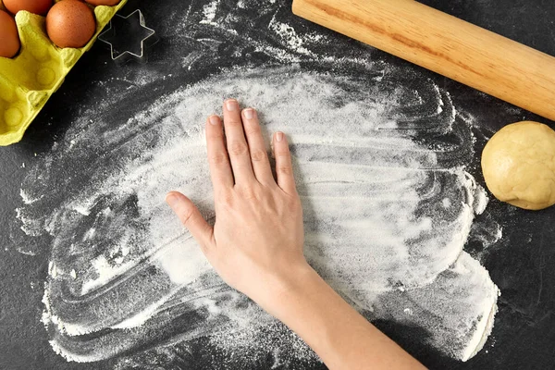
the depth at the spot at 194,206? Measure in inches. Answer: 26 in
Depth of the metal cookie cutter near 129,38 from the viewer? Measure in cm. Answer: 67 cm
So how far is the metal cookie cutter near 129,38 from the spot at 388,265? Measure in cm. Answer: 30 cm
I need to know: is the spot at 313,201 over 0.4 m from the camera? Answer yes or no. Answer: yes
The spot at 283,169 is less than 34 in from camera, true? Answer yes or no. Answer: yes
